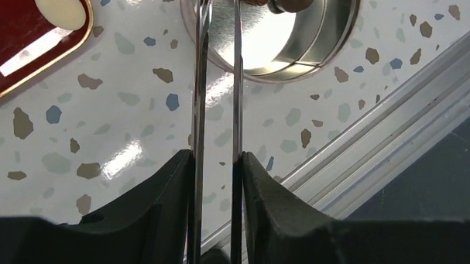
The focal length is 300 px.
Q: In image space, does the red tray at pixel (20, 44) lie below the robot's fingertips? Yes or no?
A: No.
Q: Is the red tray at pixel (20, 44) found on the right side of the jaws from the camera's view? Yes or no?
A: No
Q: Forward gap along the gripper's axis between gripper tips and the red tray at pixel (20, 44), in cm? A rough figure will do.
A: Looks like 11 cm.
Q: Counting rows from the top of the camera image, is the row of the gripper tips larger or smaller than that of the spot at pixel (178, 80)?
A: The row number is larger for the gripper tips.
